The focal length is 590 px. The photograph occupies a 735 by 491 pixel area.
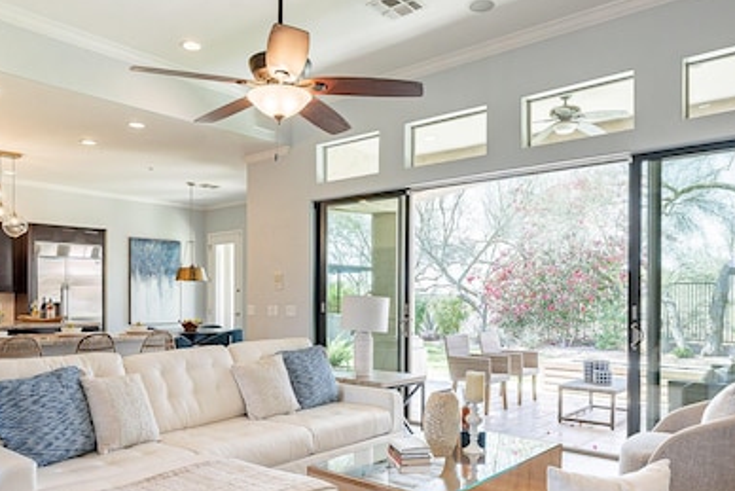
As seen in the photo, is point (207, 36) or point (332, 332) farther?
point (332, 332)

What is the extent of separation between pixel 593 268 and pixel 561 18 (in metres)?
4.83

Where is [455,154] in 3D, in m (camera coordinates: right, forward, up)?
(0.77, 5.41, 0.79)

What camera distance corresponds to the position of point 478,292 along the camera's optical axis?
9363 mm

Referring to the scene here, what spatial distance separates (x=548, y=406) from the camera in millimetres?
6952

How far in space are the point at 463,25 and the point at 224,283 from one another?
7.14 metres

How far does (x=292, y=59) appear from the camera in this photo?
9.15 ft

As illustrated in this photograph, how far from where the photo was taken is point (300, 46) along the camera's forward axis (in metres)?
2.77

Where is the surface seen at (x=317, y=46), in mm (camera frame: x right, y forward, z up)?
(-440, 5153, 1661)

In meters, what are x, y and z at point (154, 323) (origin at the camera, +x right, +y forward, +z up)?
(-3.73, 9.98, -1.37)

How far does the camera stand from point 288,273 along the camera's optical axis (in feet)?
21.4

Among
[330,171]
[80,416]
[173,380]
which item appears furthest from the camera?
[330,171]

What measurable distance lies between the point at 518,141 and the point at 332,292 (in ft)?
8.02

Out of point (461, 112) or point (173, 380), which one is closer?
point (173, 380)

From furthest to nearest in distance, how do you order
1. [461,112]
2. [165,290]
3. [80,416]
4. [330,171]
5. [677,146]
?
[165,290], [330,171], [461,112], [677,146], [80,416]

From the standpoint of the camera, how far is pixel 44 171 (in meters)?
7.84

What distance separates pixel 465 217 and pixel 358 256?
370cm

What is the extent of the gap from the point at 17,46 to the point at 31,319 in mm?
5018

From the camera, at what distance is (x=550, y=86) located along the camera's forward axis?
4842 millimetres

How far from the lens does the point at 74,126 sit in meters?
5.71

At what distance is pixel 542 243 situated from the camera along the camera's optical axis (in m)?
9.03

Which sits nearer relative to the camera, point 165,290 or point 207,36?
point 207,36

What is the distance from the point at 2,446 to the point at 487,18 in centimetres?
423
